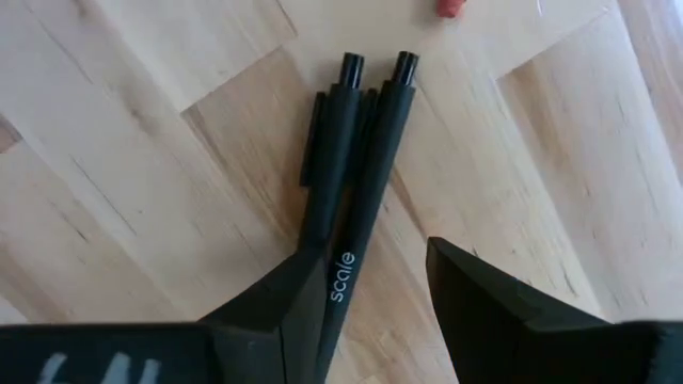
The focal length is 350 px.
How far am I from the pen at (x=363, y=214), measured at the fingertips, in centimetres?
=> 1.3 cm
